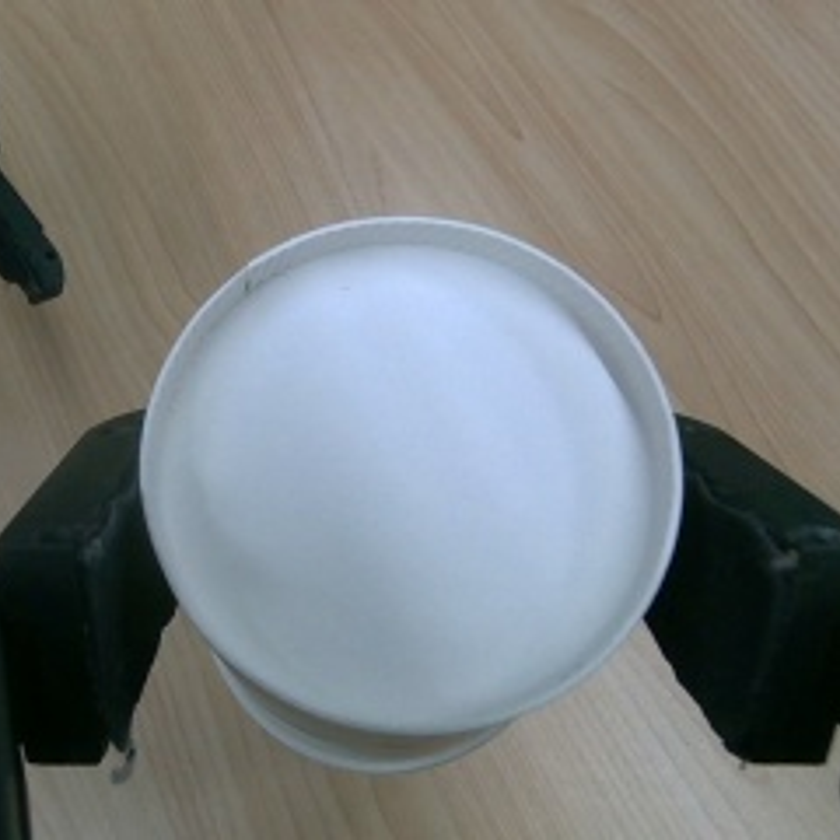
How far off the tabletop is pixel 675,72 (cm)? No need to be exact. 0 cm
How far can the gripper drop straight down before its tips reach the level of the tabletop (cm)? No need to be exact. 17 cm
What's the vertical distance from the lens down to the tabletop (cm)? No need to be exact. 27 cm
